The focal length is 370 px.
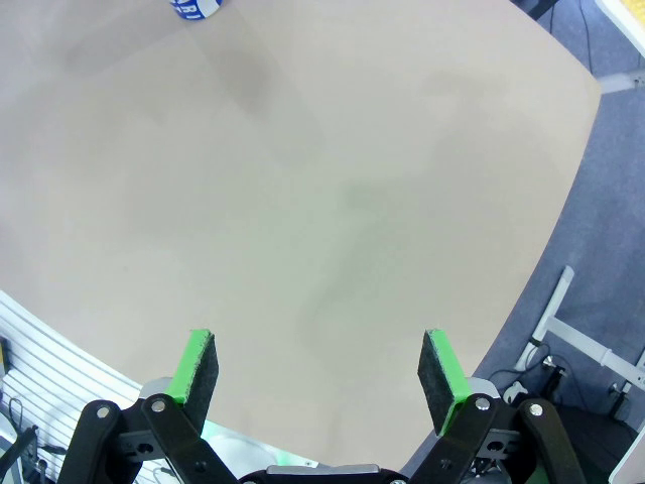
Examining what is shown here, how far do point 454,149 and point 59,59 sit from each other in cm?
44.8

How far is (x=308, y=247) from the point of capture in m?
0.35

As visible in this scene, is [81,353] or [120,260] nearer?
[120,260]

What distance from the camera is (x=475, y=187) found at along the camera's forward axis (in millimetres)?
357

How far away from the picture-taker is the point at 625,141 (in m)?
1.26

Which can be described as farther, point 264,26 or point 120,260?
point 120,260

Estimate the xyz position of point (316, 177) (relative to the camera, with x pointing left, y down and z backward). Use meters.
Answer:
(0.007, -0.068, -0.342)

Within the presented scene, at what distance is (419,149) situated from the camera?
0.35m

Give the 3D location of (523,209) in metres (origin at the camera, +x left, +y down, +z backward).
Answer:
(-0.223, -0.046, -0.367)

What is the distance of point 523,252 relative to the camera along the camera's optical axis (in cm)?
37.5

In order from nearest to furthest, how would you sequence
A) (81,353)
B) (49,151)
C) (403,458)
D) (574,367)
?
(49,151), (403,458), (81,353), (574,367)

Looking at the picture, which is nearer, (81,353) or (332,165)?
(332,165)

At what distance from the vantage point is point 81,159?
1.036 feet

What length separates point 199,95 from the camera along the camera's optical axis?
0.32m

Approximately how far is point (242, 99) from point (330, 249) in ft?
0.55

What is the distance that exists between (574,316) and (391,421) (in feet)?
4.73

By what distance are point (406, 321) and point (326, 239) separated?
0.402ft

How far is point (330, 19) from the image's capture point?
1.038ft

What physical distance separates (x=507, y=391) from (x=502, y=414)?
1.60 metres

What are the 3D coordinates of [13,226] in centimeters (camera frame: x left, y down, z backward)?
(36.5, -2.8, -31.7)

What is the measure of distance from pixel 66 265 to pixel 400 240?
36.2cm

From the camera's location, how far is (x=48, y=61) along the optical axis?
0.954 feet

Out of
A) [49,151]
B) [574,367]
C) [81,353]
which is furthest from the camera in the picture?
[574,367]
